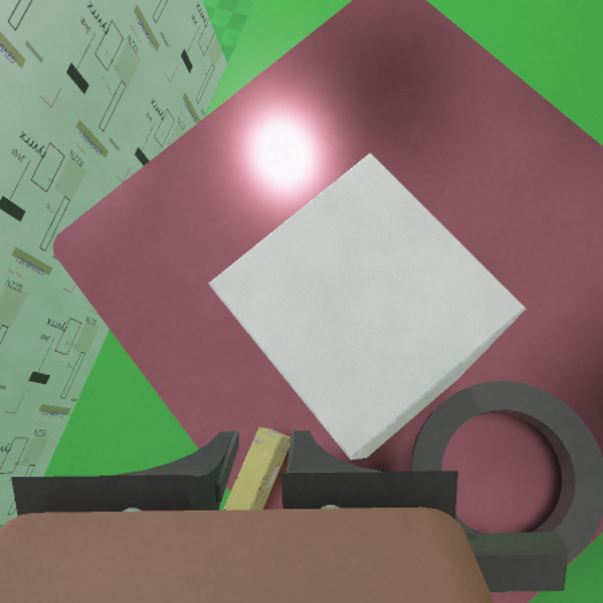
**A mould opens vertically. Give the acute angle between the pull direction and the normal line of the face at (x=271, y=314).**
0°

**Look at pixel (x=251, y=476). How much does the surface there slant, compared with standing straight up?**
90°

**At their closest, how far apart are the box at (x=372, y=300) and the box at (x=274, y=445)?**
3.0 cm

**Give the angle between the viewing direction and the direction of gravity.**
18°

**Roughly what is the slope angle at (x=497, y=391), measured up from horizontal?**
0°

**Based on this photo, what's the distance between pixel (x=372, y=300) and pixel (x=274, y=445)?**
15.9 cm

